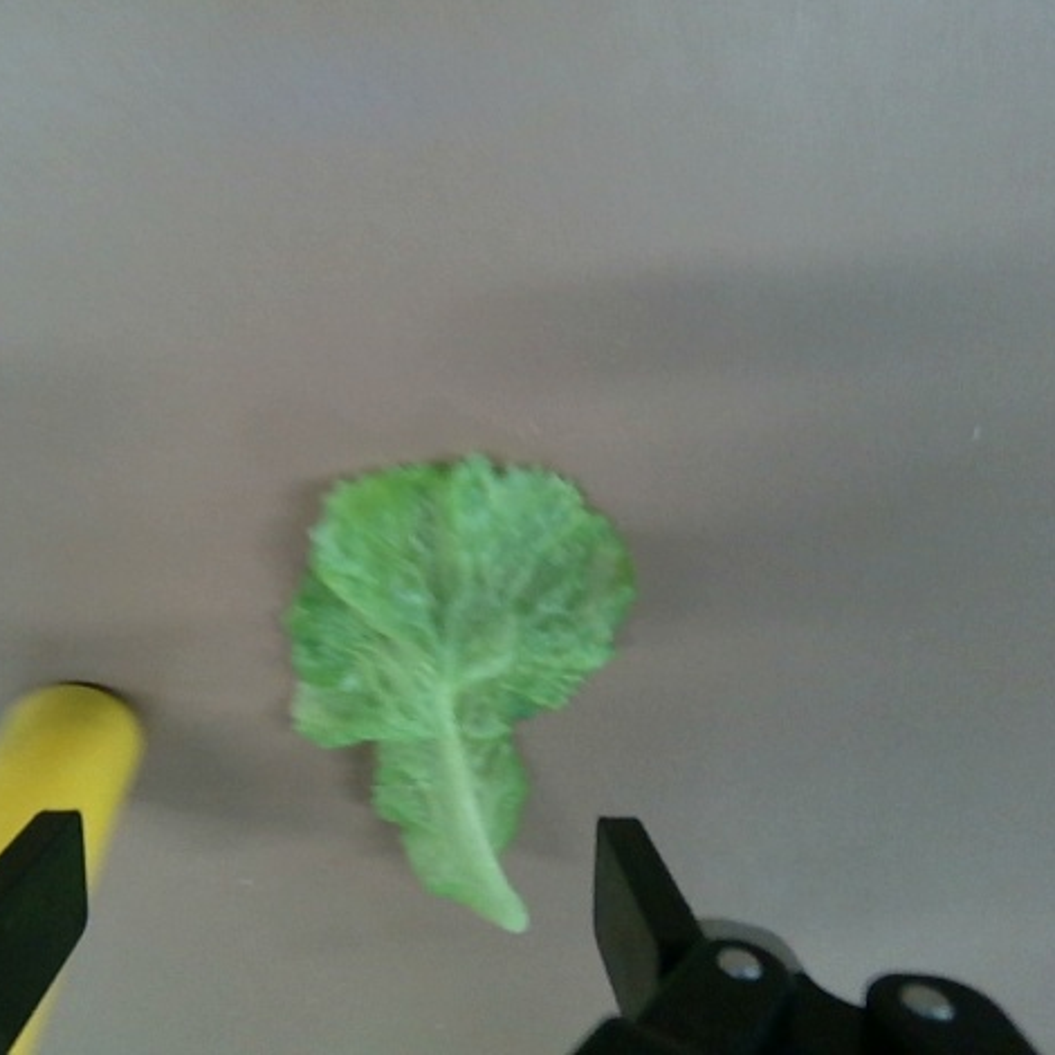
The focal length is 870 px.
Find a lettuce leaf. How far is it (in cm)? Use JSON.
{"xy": [468, 593], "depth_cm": 28.2}
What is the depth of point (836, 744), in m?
0.336
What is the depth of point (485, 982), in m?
0.374
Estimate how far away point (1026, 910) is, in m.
0.376
